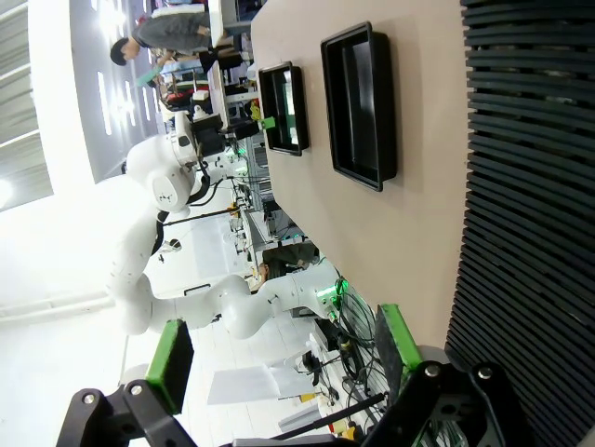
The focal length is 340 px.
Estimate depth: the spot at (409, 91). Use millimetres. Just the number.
317
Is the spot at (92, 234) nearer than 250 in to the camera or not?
yes
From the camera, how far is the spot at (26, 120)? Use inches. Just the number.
124.3
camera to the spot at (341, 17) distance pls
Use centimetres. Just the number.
40.3
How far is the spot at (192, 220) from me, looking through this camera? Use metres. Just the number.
2.934
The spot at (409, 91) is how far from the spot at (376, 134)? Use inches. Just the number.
2.4
